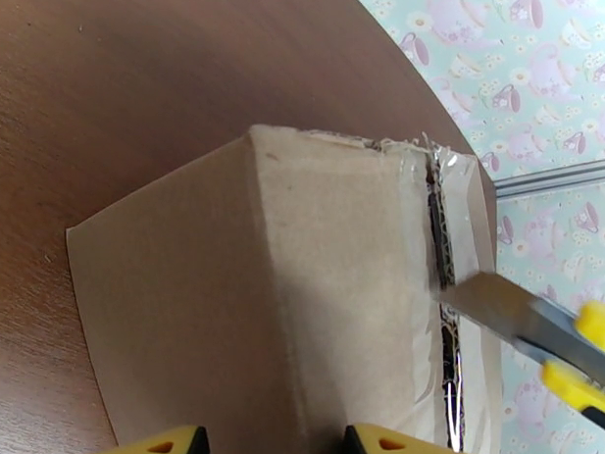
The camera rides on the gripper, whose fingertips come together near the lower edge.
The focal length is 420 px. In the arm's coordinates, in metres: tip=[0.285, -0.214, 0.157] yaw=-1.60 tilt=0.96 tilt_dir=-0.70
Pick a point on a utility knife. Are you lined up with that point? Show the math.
Utility knife: at (584, 349)
Spot straight below the gripper: (289, 435)
Error right in the image ~ 0.051 m
Error up in the image ~ 0.014 m
Image right, in the arm's axes = (cos(yaw), sin(yaw)) = (cos(-1.60), sin(-1.60)) = (-0.029, -1.000)
Image up, in the arm's axes = (-sin(yaw), cos(yaw)) = (1.000, -0.029)
Move = error right * image right + error up * image up = 0.051 * (-0.029, -1.000) + 0.014 * (1.000, -0.029) = (0.013, -0.051) m
Goal = tip + move = (0.285, -0.214) + (0.013, -0.051) = (0.298, -0.265) m
Length of the move = sqrt(0.013**2 + (-0.051)**2) = 0.053 m
Lined up (within 0.02 m)? 0.053 >= 0.02, so no
